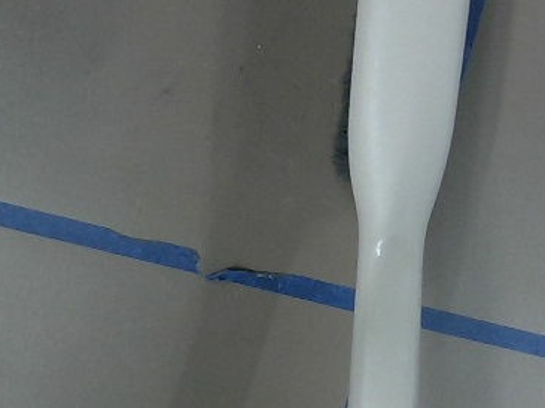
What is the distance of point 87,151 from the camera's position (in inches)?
11.24

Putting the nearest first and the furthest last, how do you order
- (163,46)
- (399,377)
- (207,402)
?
(399,377) → (163,46) → (207,402)

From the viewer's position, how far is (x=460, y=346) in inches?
11.93

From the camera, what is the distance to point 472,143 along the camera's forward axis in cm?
29.0

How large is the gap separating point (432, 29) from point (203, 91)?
0.098 meters

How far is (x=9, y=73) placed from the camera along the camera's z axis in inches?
11.03

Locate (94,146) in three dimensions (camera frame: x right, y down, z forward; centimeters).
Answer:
(-7.2, -2.3, 28.5)

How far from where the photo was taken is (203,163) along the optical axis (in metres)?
0.288

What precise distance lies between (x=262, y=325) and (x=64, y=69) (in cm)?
13.3

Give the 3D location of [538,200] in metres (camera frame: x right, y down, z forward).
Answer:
(0.116, -0.002, 0.295)

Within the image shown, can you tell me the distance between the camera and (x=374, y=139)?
234 mm

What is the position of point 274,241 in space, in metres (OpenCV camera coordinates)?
(0.001, 0.016, 0.294)

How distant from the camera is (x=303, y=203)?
11.48 inches

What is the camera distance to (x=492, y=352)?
0.304m

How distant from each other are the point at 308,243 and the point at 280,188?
0.087ft

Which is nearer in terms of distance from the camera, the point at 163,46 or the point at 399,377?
the point at 399,377

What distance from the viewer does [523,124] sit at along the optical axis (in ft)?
0.950

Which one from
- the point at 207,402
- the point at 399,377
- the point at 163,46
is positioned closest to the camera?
the point at 399,377

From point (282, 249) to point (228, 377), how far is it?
0.199ft

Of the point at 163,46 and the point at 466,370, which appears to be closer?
the point at 163,46

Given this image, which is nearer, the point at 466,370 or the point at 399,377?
the point at 399,377

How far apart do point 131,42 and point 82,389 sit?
0.482ft

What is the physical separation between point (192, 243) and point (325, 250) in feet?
0.184
